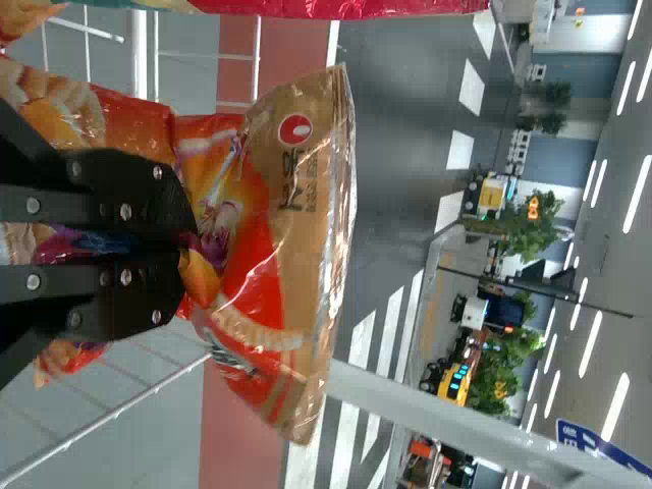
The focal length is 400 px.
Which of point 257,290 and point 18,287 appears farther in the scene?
point 257,290

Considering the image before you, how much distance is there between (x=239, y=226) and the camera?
15.9cm

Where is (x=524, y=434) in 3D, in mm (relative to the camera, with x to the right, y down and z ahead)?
(92, 92, 190)

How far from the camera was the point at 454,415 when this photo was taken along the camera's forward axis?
0.651 ft

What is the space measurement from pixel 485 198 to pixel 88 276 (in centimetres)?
677.2

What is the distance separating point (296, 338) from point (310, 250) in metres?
0.038

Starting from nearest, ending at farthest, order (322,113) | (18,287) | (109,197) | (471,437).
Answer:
(18,287), (109,197), (322,113), (471,437)

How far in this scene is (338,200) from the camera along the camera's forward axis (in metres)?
0.156

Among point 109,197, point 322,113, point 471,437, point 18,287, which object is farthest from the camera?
point 471,437

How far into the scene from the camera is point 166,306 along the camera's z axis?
147mm

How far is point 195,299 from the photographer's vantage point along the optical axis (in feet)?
0.509

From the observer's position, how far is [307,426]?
0.182m

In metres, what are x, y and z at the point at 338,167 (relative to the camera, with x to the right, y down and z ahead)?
(0.003, -0.029, 0.154)

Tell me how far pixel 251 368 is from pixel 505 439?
0.123 meters

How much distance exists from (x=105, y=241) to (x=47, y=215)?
0.032 metres

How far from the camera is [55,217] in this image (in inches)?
4.09

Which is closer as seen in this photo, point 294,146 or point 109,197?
point 109,197

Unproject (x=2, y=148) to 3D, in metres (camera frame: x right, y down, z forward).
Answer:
(-0.080, -0.023, 0.097)

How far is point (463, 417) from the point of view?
0.197 m

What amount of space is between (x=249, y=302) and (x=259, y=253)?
20 millimetres

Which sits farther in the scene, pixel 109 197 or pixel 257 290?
pixel 257 290

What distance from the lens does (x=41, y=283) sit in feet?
0.325

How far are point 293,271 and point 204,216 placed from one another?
0.154 feet
